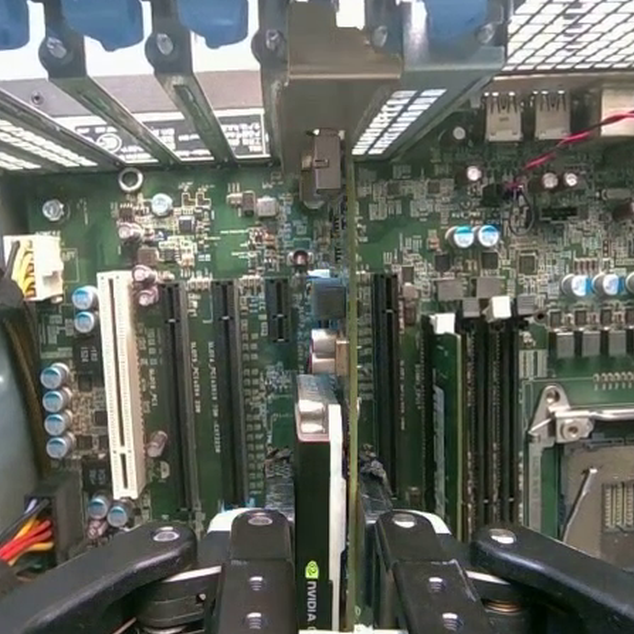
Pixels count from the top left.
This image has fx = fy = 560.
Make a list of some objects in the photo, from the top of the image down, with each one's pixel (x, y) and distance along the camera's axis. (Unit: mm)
- blue and silver capacitor: [487, 236], 210 mm
- black pcie slot: [385, 287], 214 mm
- black pcie slot: [224, 294], 213 mm
- blue and silver capacitor: [85, 297], 211 mm
- black pcie slot: [173, 298], 211 mm
- blue and silver capacitor: [85, 322], 211 mm
- white pci slot: [118, 348], 210 mm
- blue and silver capacitor: [56, 376], 214 mm
- blue and silver capacitor: [53, 402], 213 mm
- blue and silver capacitor: [56, 424], 214 mm
- blue and silver capacitor: [57, 447], 214 mm
- blue and silver capacitor: [98, 507], 217 mm

